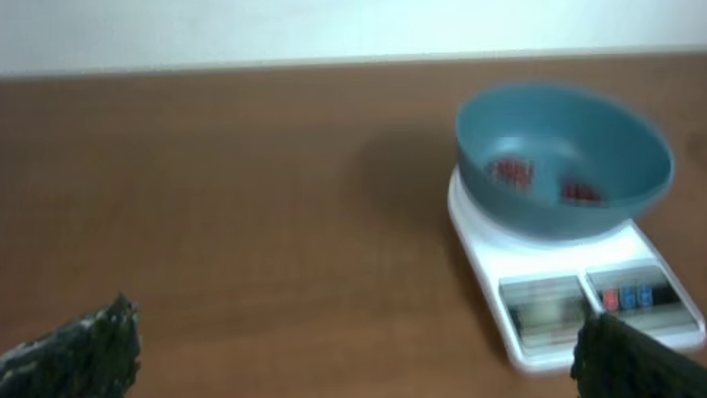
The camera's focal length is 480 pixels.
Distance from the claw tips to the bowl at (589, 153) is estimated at 40.7 centimetres.
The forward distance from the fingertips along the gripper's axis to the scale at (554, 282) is 22.0 centimetres.
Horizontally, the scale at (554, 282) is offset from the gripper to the right.
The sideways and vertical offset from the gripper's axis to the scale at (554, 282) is 14.8 centimetres to the right and 17.0 centimetres down.
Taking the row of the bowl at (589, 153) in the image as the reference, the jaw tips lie below it.
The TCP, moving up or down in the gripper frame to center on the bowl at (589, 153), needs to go 11.1 centimetres down.
